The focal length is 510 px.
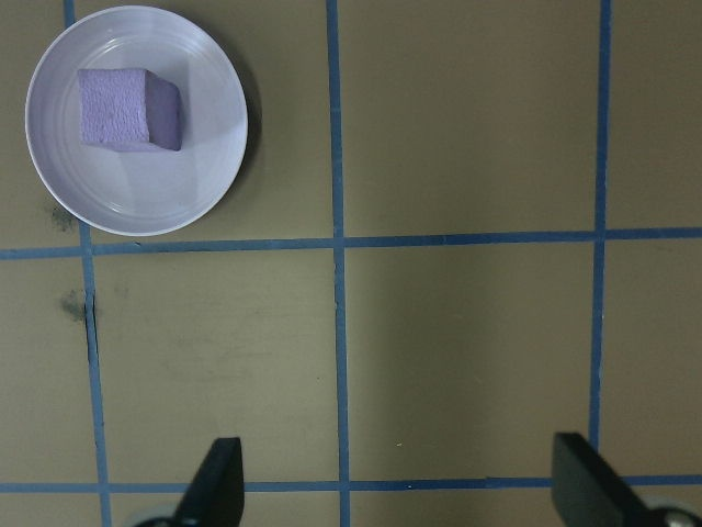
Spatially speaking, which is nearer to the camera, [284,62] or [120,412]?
[284,62]

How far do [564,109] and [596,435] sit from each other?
309 millimetres

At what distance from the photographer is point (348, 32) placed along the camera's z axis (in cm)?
45.7

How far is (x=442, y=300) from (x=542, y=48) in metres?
0.244

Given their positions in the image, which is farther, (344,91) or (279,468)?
(279,468)

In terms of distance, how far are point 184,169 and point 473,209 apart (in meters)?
0.269

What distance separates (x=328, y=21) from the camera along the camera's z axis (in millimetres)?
457

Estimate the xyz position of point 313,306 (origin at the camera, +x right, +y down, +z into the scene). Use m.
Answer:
(-0.042, 0.044, 0.483)

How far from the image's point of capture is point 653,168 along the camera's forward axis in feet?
1.513

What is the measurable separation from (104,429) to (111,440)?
1.3 cm

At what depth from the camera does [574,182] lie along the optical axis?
46.4 centimetres

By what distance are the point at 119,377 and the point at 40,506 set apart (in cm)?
16.3

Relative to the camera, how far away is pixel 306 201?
0.473 m

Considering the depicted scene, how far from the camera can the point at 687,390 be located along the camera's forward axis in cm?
48.0

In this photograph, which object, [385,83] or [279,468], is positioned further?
[279,468]

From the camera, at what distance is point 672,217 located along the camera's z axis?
0.465 meters

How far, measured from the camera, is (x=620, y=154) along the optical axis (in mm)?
461

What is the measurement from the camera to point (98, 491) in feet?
1.663

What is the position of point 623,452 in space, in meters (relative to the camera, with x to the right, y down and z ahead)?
(0.257, 0.186, 0.488)

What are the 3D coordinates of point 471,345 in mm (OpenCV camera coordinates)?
(108, 81, 482)

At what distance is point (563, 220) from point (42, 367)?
20.48 inches
